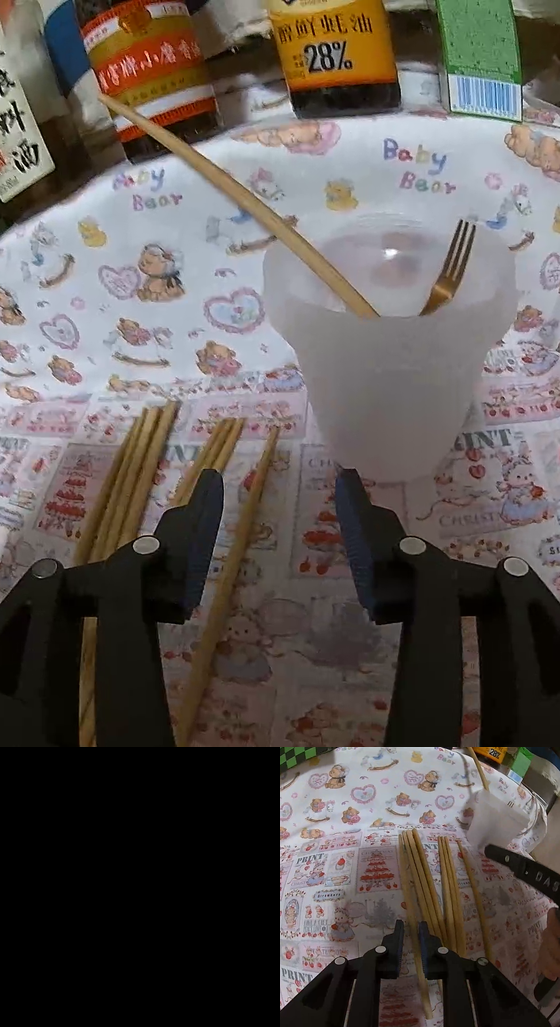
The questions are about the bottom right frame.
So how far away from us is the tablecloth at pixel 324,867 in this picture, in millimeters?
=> Around 146 mm.
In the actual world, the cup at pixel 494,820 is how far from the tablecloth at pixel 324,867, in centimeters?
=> Close to 25 cm.
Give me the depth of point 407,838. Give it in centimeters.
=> The camera is 20 cm from point 407,838.
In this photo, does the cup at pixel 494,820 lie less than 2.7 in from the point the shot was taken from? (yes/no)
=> No.
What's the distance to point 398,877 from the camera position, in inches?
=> The depth is 6 in.
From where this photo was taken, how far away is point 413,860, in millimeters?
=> Somewhere near 174 mm.
